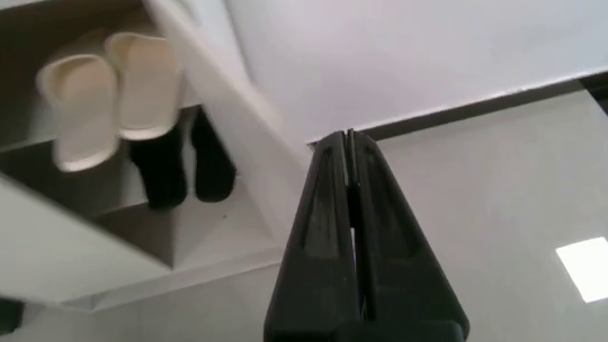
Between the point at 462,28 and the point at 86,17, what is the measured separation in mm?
651

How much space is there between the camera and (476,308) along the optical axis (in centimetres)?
90.9

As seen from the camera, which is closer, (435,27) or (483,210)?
(435,27)

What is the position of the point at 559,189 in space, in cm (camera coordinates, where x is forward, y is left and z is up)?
(100.2, -71.6, -5.2)

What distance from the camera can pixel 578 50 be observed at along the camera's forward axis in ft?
2.63

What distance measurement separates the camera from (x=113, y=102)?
507 millimetres

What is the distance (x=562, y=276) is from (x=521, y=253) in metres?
0.10

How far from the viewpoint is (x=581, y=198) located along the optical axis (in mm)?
983

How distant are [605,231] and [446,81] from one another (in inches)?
24.21

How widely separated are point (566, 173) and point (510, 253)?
30.1 cm

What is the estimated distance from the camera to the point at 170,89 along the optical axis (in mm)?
507

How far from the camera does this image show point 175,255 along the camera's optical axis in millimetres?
964

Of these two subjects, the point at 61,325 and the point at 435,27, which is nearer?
the point at 435,27

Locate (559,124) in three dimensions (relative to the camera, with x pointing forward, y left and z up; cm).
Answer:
(107.0, -76.8, 14.1)

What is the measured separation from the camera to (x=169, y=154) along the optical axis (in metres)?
0.75

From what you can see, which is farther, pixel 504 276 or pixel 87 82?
pixel 504 276

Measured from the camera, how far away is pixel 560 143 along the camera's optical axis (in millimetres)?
1051

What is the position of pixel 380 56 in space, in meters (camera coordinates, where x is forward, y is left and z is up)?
(0.716, -0.149, 0.225)

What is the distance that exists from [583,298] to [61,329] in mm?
1379

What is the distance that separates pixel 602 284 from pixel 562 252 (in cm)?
10.9

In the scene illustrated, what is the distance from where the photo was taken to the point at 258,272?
99.6 centimetres
